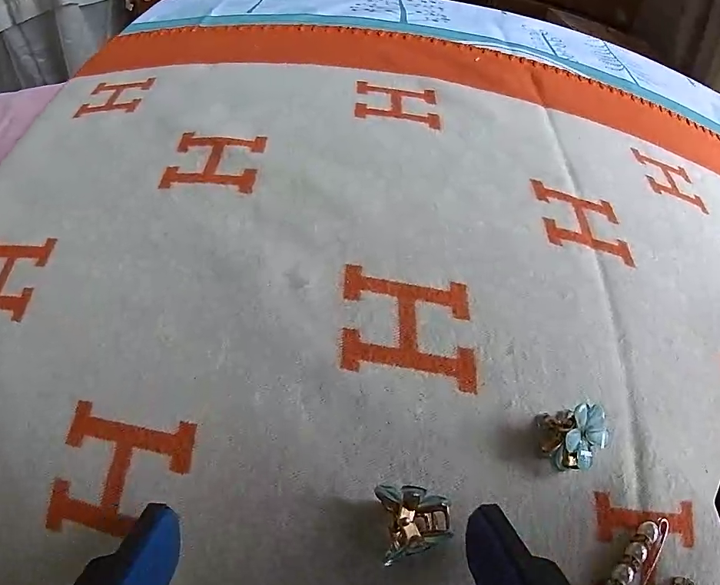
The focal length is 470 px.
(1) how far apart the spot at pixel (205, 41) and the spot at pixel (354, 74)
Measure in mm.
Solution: 125 mm
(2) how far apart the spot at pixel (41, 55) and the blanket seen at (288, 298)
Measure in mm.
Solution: 1276 mm
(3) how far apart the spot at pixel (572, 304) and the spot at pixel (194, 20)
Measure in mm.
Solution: 366 mm
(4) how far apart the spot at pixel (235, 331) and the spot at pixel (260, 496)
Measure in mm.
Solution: 57 mm
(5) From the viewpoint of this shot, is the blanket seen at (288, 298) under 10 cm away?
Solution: No
